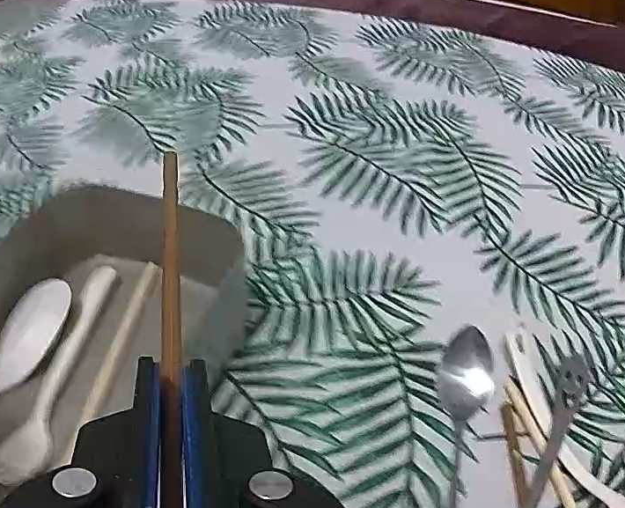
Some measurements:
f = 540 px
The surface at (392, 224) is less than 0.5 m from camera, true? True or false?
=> true
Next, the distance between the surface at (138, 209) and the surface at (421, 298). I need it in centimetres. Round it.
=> 16 cm
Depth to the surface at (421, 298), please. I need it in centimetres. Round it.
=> 30 cm
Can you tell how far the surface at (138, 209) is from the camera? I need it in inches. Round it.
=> 11 in
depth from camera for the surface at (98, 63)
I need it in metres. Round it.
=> 0.54 m
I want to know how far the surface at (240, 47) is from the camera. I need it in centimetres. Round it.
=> 56 cm
